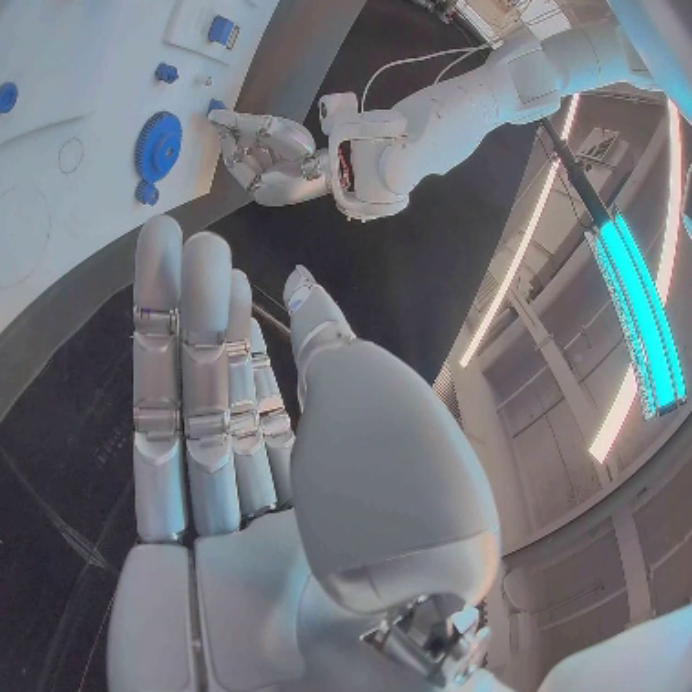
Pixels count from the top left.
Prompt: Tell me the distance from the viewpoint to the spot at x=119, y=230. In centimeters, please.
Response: Depth: 18.0 cm.

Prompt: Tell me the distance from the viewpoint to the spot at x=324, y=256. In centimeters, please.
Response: Depth: 116.1 cm.

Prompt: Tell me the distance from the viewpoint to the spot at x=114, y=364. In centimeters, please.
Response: Depth: 56.1 cm.

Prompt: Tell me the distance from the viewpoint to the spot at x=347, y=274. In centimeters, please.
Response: Depth: 121.7 cm.

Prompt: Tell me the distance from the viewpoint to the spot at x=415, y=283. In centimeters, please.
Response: Depth: 126.4 cm.

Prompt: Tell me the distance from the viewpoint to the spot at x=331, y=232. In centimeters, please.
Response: Depth: 112.9 cm.

